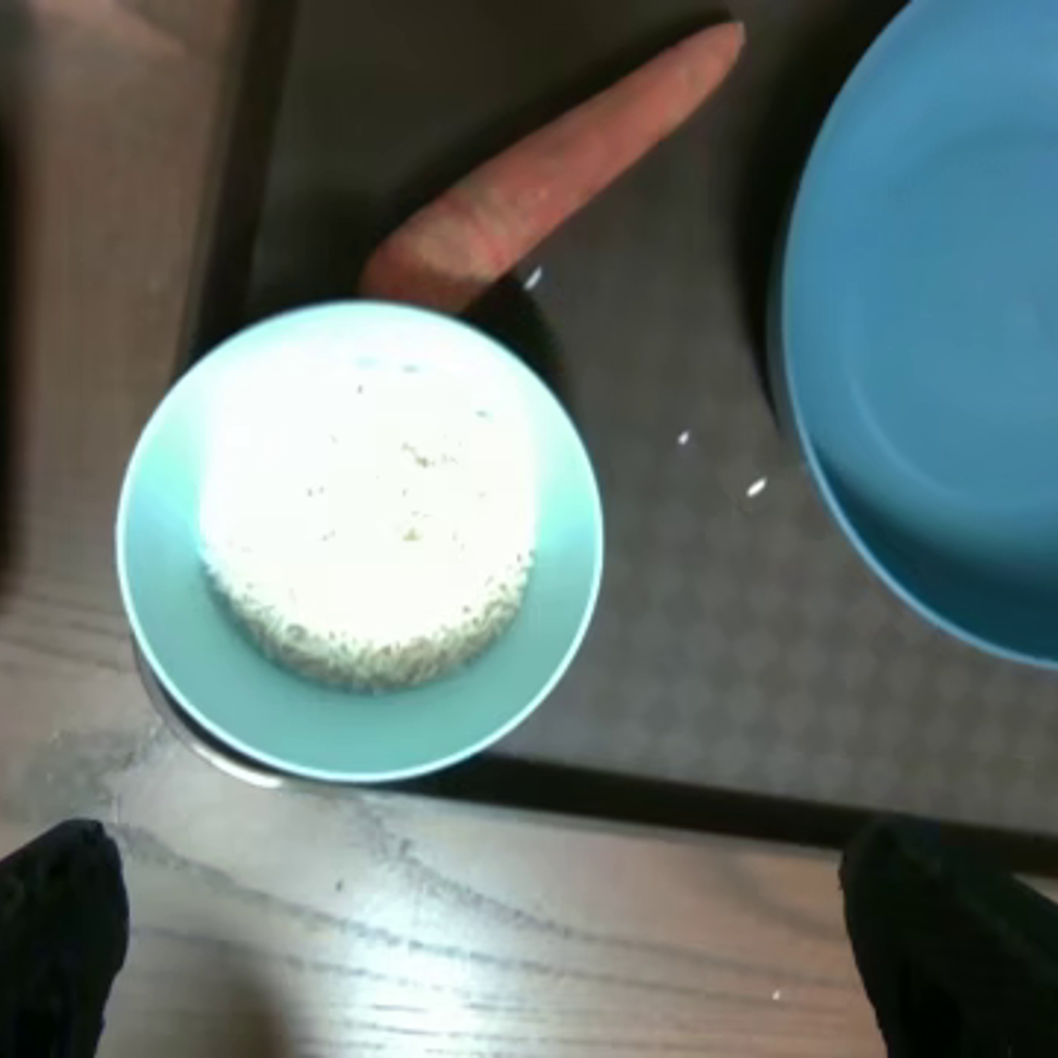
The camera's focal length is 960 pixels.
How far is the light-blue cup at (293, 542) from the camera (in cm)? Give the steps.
Physical size ≈ 12.0 cm
Endpoints: (116, 542), (601, 542)
Size in pixels = 601 − 116 = 485 px
Depth = focal length × physical size ÷ size in pixels = 960 × 12.0 ÷ 485 = 23.8 cm
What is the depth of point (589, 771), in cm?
30.1
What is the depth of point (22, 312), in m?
0.265
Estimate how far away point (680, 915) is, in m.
0.315
